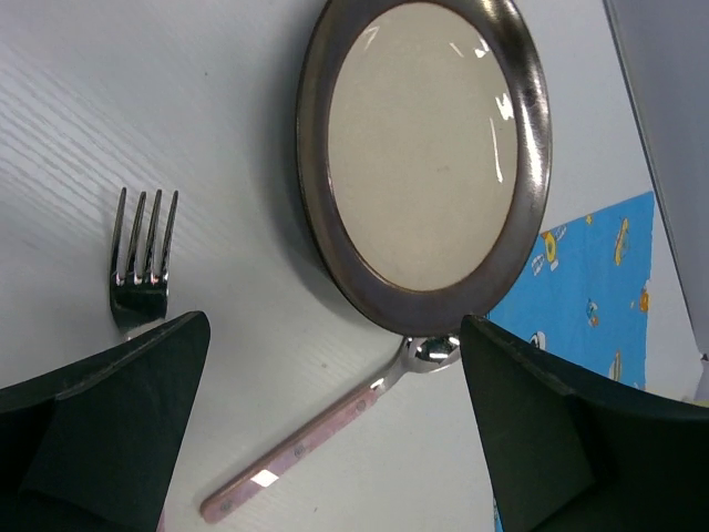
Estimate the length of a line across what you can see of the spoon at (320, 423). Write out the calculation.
Real span ≈ 17.7 cm
Edge pixels: (203, 503), (450, 336)
Apparent span = √((450 − 203)² + (503 − 336)²) = 298 px
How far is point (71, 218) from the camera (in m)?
0.167
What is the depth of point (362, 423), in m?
0.279
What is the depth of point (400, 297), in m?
0.259
